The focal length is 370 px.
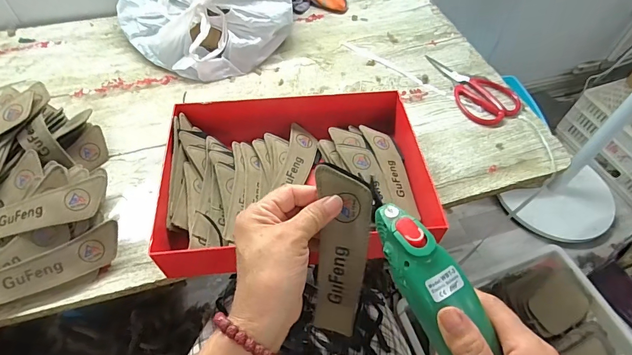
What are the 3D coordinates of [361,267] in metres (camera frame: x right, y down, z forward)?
(0.037, 0.074, 0.303)

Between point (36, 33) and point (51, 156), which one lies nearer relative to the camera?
point (51, 156)

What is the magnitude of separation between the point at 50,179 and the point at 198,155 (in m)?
0.17

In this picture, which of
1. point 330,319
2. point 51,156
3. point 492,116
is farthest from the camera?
point 492,116

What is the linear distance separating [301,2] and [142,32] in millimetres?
339

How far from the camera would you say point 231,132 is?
21.65 inches

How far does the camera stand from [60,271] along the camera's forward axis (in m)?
0.42

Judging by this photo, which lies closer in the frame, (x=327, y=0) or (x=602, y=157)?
(x=327, y=0)

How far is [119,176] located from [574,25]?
171.2cm

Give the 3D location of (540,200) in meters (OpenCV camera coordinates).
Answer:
(0.683, 0.069, 1.129)

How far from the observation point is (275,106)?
0.57 m

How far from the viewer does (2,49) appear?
0.71m

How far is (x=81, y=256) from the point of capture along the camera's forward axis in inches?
16.66

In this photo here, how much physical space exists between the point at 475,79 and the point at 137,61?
621mm

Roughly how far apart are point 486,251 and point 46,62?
1146mm

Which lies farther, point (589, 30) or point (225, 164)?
point (589, 30)

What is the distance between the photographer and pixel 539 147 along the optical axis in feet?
1.87

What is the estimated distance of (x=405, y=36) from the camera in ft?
2.48

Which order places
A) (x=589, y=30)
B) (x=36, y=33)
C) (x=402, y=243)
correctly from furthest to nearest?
(x=589, y=30)
(x=36, y=33)
(x=402, y=243)

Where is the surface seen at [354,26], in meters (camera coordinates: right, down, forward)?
(0.081, -0.315, 0.776)

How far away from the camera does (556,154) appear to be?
562mm

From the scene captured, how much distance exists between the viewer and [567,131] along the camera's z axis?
1.33 m

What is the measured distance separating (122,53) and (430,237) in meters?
0.69
